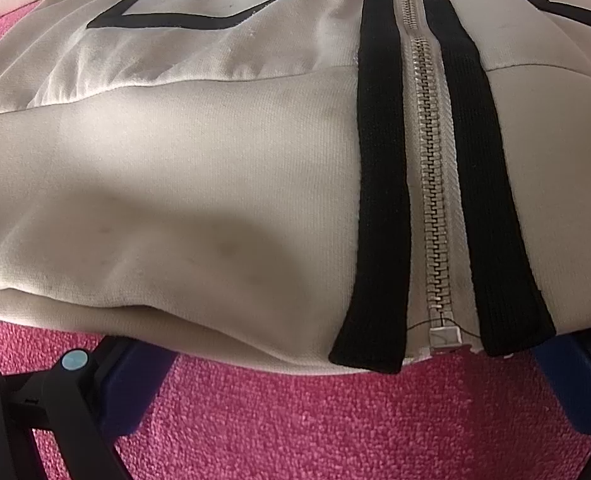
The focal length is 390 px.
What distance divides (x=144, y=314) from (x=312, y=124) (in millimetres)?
66

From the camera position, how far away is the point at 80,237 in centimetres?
10.0

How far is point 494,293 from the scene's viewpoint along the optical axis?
0.078 meters

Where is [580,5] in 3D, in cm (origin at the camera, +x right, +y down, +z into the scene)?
(14.7, -11.9, 13.4)

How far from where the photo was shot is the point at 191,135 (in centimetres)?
11.0

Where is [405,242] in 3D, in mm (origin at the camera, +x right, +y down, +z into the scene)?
(26, 1, 89)

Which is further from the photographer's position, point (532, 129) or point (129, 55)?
point (129, 55)

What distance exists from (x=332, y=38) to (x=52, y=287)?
116 millimetres

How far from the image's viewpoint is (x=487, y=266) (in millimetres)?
81

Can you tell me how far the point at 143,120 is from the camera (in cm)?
11.6

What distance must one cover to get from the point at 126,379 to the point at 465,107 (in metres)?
0.112

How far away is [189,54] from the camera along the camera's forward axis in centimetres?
12.4

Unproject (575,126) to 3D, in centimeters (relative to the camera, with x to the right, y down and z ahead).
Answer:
(8.1, -3.1, 8.8)

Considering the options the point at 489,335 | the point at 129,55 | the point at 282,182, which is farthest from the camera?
the point at 129,55

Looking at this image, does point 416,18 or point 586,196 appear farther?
point 416,18

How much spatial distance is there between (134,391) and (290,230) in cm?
5.5

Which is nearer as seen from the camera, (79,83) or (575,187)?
(575,187)

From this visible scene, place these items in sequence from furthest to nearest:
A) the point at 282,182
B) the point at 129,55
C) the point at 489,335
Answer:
the point at 129,55 → the point at 282,182 → the point at 489,335

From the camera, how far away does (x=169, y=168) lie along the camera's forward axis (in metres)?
0.108

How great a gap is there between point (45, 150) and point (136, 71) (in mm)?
47

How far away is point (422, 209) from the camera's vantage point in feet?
0.303

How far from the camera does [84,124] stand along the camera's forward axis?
0.124 m
